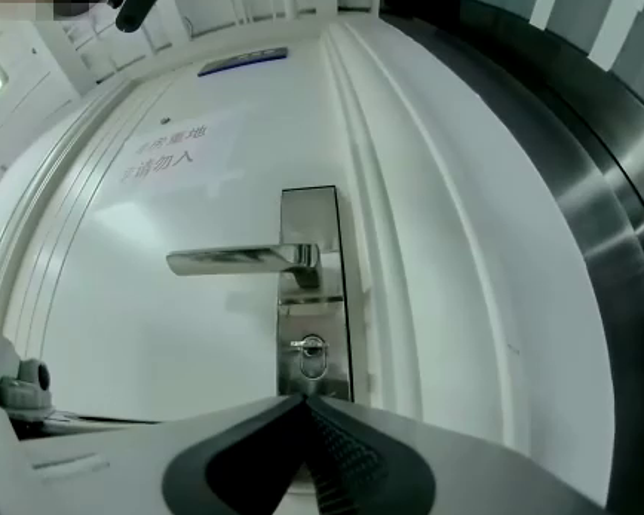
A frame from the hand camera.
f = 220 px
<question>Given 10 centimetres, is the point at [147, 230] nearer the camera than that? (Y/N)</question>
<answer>N</answer>
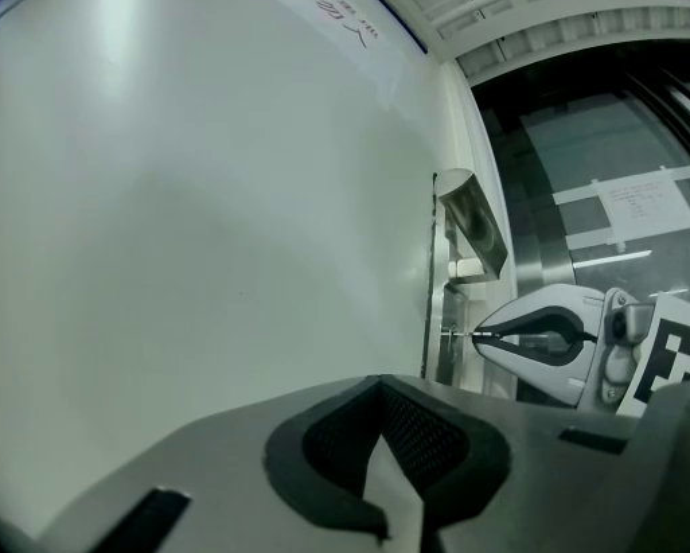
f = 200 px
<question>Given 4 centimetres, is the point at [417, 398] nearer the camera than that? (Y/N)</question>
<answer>N</answer>
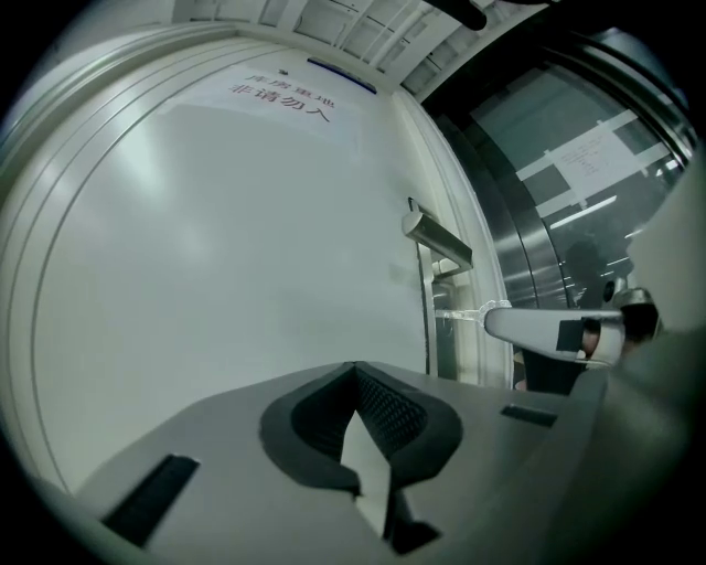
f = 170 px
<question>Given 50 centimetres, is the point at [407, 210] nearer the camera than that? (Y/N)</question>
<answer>Y</answer>
